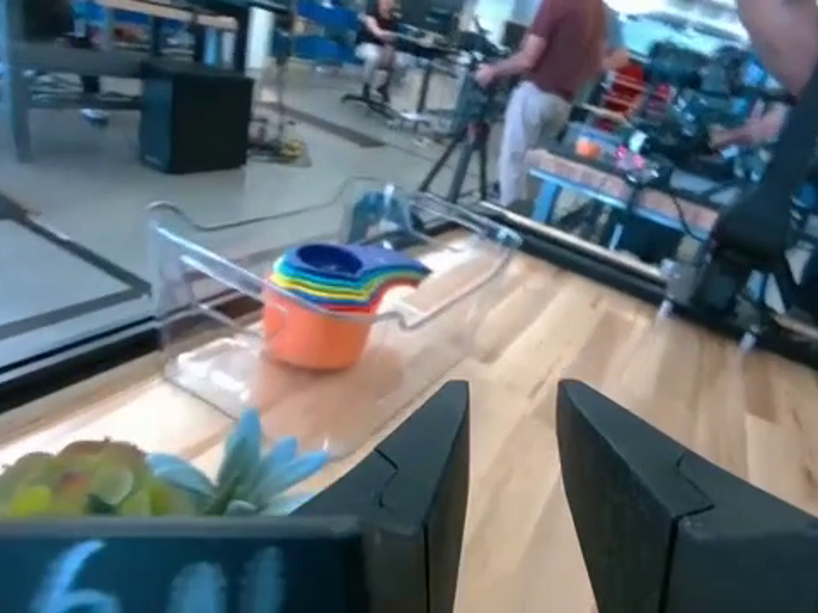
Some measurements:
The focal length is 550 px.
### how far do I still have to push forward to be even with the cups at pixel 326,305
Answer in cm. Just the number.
25.2

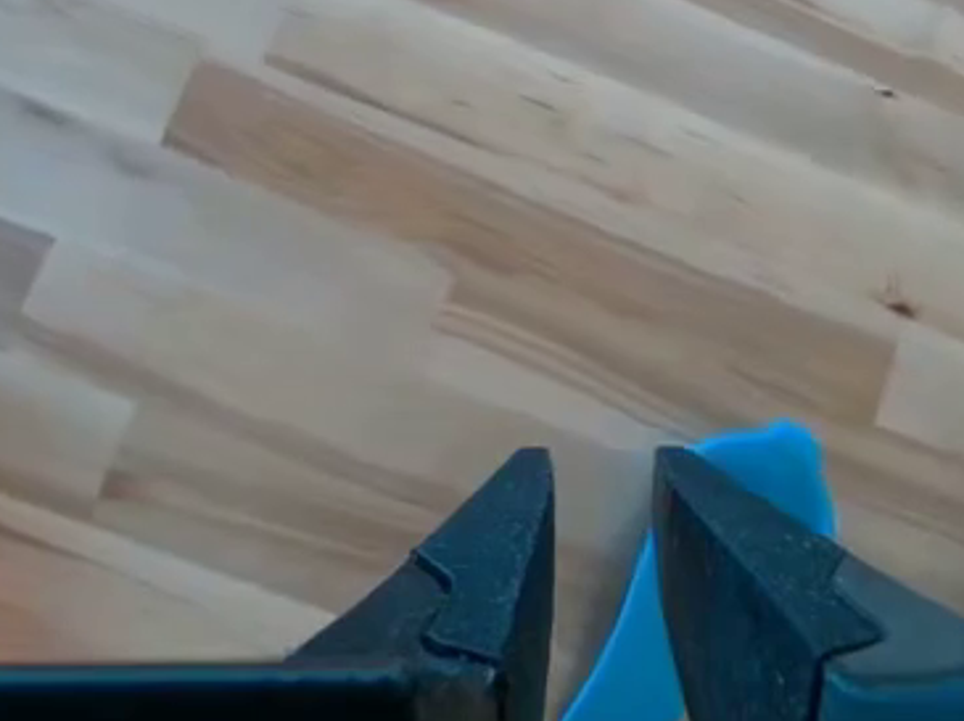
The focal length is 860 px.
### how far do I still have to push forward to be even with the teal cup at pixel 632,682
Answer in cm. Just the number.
13.2

